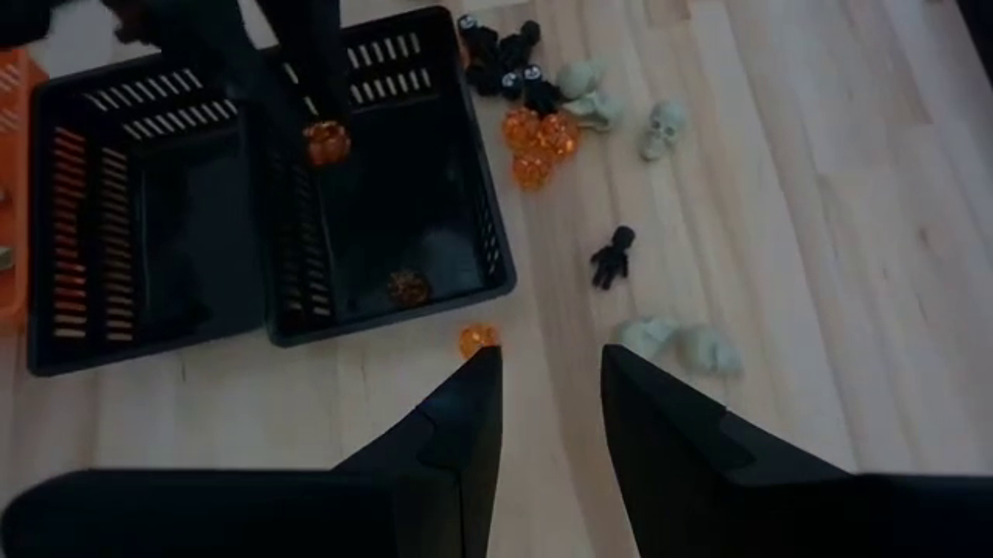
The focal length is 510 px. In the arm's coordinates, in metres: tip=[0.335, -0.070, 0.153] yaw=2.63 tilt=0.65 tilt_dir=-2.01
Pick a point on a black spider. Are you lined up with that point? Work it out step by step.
Black spider: at (608, 258)
Where the gripper would land, going straight down: (537, 405)
Error right in the image ~ 0.039 m
Error up in the image ~ 0.075 m
Image right, in the arm's axes = (cos(yaw), sin(yaw)) = (cos(2.63), sin(2.63)) = (-0.872, 0.490)
Image up, in the arm's axes = (-sin(yaw), cos(yaw)) = (-0.490, -0.872)
Move = error right * image right + error up * image up = 0.039 * (-0.872, 0.490) + 0.075 * (-0.490, -0.872) = (-0.071, -0.046) m
Goal = tip + move = (0.335, -0.070) + (-0.071, -0.046) = (0.264, -0.116) m
Distance to move = sqrt((-0.071)**2 + (-0.046)**2) = 0.085 m
Lined up (within 0.02 m)? 0.085 >= 0.02, so no
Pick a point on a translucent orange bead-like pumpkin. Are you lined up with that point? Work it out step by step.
Translucent orange bead-like pumpkin: at (532, 161)
Where the gripper would land, going straight down: (537, 405)
Error right in the image ~ 0.000 m
Error up in the image ~ 0.133 m
Image right, in the arm's axes = (cos(yaw), sin(yaw)) = (cos(2.63), sin(2.63)) = (-0.872, 0.490)
Image up, in the arm's axes = (-sin(yaw), cos(yaw)) = (-0.490, -0.872)
Move = error right * image right + error up * image up = 0.000 * (-0.872, 0.490) + 0.133 * (-0.490, -0.872) = (-0.065, -0.116) m
Goal = tip + move = (0.335, -0.070) + (-0.065, -0.116) = (0.270, -0.186) m
Distance to move = sqrt((-0.065)**2 + (-0.116)**2) = 0.133 m
Lined up (within 0.02 m)? 0.133 >= 0.02, so no
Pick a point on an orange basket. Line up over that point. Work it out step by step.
Orange basket: at (25, 72)
Where the gripper would land, going straight down: (537, 405)
Error right in the image ~ -0.257 m
Error up in the image ~ 0.162 m
Image right, in the arm's axes = (cos(yaw), sin(yaw)) = (cos(2.63), sin(2.63)) = (-0.872, 0.490)
Image up, in the arm's axes = (-sin(yaw), cos(yaw)) = (-0.490, -0.872)
Move = error right * image right + error up * image up = -0.257 * (-0.872, 0.490) + 0.162 * (-0.490, -0.872) = (0.145, -0.267) m
Goal = tip + move = (0.335, -0.070) + (0.145, -0.267) = (0.480, -0.337) m
Distance to move = sqrt(0.145**2 + (-0.267)**2) = 0.304 m
Lined up before moving (within 0.02 m)? 0.304 >= 0.02, so no
